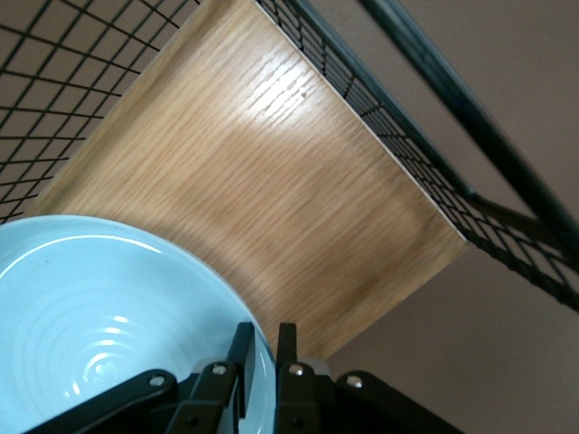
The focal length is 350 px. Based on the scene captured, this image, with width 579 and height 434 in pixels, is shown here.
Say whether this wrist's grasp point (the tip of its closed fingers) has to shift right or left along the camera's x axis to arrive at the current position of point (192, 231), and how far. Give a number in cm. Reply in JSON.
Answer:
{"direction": "left", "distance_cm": 3.5}

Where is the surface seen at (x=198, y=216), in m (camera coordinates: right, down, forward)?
(-0.043, -0.001, 0.160)

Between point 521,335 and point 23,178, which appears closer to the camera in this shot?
point 521,335

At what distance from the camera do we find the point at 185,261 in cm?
15.9

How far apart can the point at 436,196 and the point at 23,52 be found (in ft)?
1.207

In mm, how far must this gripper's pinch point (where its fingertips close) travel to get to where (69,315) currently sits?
100

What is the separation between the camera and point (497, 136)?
11.0 cm

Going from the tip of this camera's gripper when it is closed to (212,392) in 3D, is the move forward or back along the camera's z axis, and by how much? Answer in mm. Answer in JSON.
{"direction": "back", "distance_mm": 58}

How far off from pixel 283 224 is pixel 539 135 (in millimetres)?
259

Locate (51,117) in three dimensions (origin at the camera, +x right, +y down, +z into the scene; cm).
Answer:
(-22.2, -9.3, 31.9)

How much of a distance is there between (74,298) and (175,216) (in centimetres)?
6.7

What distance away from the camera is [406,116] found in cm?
13.7

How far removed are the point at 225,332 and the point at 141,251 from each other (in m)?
0.054

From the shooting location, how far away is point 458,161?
0.978 feet

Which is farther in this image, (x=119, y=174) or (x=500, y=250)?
(x=500, y=250)

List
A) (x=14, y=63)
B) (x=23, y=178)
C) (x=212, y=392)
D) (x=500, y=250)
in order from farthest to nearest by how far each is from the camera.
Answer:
1. (x=23, y=178)
2. (x=14, y=63)
3. (x=500, y=250)
4. (x=212, y=392)

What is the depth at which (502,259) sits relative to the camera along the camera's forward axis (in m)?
0.202

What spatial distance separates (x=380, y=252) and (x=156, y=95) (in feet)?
0.390

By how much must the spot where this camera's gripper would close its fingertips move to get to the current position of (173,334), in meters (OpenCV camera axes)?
(-0.047, -0.003, 0.006)

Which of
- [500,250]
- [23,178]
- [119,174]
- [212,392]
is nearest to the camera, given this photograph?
[212,392]

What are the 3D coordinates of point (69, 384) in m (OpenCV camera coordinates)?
(-0.115, 0.086, 0.179)

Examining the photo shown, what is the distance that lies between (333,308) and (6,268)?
0.156 m

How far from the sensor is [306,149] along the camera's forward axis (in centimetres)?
14.7

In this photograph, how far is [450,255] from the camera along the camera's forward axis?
0.493ft

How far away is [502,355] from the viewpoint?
1.084 feet

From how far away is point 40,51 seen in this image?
1.007 feet

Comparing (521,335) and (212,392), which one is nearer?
(212,392)
